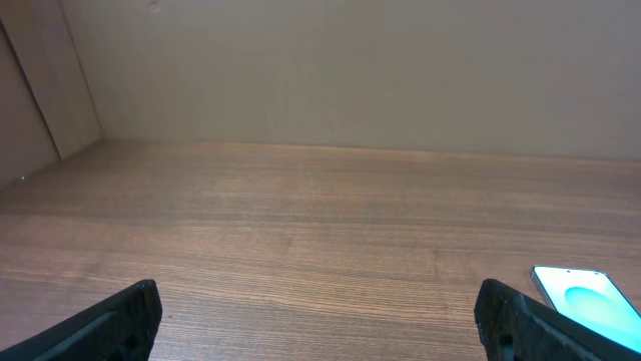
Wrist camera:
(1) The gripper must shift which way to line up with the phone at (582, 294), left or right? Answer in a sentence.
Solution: To bring the tool in line with the phone at (582, 294), nudge it right.
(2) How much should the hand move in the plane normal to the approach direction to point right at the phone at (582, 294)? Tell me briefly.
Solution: Shift 9.9 inches right and 6.3 inches down.
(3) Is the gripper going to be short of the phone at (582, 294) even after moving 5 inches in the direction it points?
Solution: yes
